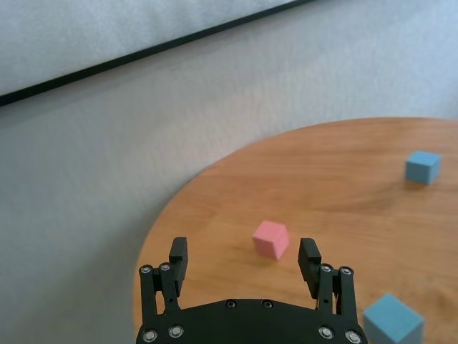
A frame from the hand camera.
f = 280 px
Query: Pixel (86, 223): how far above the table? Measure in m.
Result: 0.019
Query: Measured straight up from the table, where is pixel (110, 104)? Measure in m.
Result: 0.187
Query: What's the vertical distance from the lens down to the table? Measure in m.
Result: 0.259
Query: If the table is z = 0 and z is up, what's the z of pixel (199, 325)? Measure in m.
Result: 0.169
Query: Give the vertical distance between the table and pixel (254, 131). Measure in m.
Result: 0.019
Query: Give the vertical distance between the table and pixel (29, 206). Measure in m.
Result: 0.091
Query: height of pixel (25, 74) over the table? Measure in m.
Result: 0.266
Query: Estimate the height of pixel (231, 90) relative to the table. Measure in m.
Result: 0.126
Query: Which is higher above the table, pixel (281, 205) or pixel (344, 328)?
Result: pixel (344, 328)
